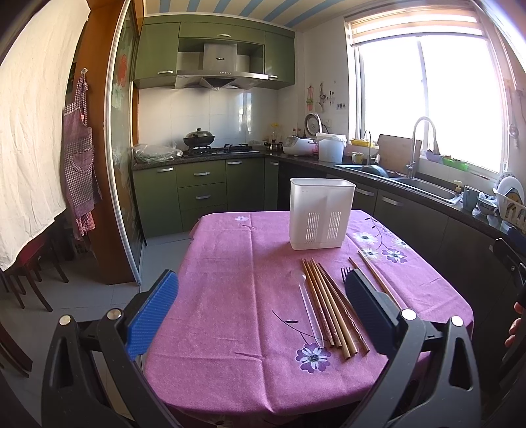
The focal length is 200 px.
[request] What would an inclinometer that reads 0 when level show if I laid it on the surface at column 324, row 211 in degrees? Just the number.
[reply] 88
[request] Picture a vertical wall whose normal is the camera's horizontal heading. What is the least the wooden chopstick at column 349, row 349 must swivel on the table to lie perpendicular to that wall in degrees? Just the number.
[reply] 4
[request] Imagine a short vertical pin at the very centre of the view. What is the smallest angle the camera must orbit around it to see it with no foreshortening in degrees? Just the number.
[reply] 22
